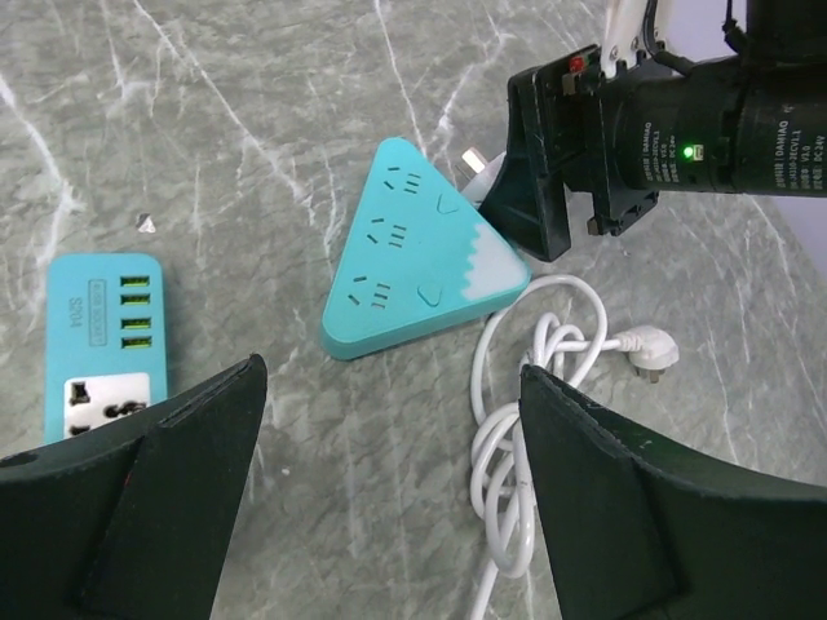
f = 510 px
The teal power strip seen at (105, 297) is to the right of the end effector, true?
No

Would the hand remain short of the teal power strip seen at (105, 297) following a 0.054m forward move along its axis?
Yes

